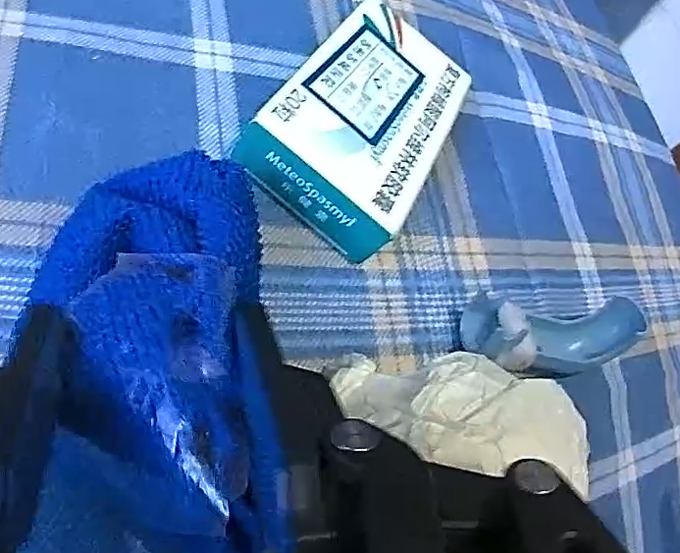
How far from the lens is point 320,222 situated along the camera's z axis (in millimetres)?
168

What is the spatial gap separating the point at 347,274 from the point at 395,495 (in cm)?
10.0

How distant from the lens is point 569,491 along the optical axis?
3.22 inches

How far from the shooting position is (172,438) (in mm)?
94

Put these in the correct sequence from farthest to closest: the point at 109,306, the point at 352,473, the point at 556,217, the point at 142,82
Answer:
the point at 556,217 → the point at 142,82 → the point at 109,306 → the point at 352,473

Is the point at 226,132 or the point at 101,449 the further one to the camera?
the point at 226,132

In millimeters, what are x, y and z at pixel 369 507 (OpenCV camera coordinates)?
(5, 29, 75)

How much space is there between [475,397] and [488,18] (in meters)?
0.221

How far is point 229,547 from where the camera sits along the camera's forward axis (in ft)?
0.315

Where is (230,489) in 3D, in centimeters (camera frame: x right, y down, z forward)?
(-1.6, 3.5, 9.4)

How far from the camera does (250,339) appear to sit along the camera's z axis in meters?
0.108

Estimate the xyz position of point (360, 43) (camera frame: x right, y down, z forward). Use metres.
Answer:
(0.009, -0.075, 0.189)

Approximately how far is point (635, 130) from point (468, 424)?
0.898ft

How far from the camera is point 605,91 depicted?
1.044 ft

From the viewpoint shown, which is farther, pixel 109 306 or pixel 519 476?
pixel 109 306

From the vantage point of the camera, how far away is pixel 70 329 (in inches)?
4.01

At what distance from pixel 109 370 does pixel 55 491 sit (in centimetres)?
3.7

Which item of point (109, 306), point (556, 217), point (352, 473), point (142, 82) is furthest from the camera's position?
point (556, 217)

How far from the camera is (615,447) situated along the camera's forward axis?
0.683 ft

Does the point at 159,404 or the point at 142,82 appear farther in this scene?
the point at 142,82

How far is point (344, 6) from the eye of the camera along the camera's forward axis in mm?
223

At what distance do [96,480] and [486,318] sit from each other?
0.384 ft

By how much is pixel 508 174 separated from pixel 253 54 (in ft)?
0.362
